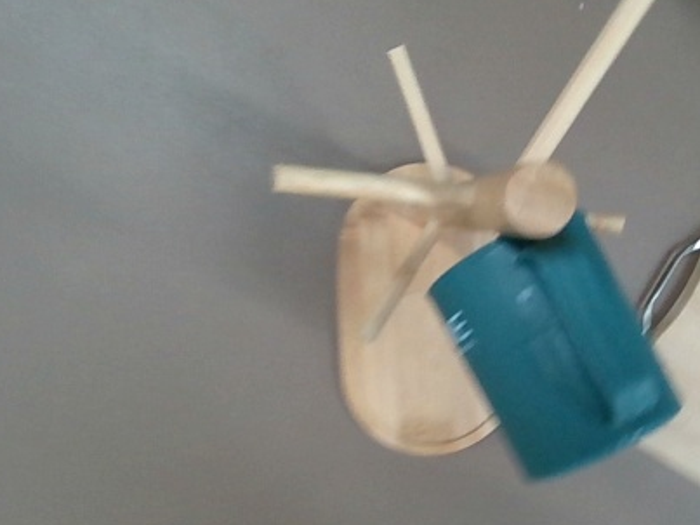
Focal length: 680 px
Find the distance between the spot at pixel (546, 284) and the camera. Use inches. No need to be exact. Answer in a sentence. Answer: Looking through the camera, the spot at pixel (546, 284) is about 10 inches away.
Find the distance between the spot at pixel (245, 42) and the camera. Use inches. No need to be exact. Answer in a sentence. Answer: Looking through the camera, the spot at pixel (245, 42) is about 19 inches away.
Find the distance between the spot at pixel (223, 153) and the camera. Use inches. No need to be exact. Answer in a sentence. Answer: Looking through the camera, the spot at pixel (223, 153) is about 20 inches away.
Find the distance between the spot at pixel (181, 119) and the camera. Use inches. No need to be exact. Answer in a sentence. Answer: Looking through the camera, the spot at pixel (181, 119) is about 19 inches away.
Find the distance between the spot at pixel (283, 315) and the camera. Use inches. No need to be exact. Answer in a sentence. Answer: Looking through the camera, the spot at pixel (283, 315) is about 20 inches away.
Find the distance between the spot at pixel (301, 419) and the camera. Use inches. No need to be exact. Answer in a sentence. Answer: Looking through the camera, the spot at pixel (301, 419) is about 20 inches away.
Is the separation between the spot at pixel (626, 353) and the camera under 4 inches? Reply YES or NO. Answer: NO
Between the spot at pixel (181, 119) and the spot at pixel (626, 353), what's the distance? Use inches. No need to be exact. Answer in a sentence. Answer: A straight line from the spot at pixel (181, 119) to the spot at pixel (626, 353) would be 14 inches long.
